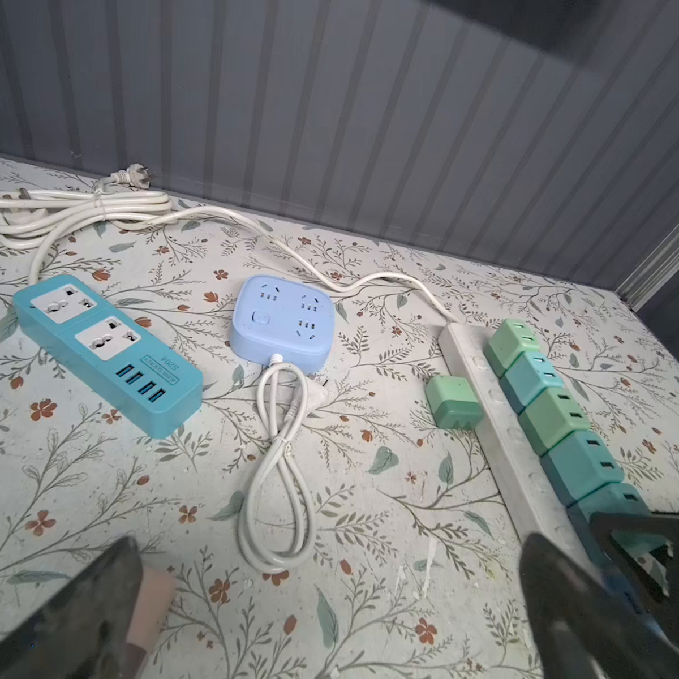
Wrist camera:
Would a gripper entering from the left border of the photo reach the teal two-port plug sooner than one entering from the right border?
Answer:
yes
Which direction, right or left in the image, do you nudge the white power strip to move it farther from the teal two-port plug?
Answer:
right
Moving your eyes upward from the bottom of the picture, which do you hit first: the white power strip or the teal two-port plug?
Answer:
the white power strip
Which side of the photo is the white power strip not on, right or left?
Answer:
left
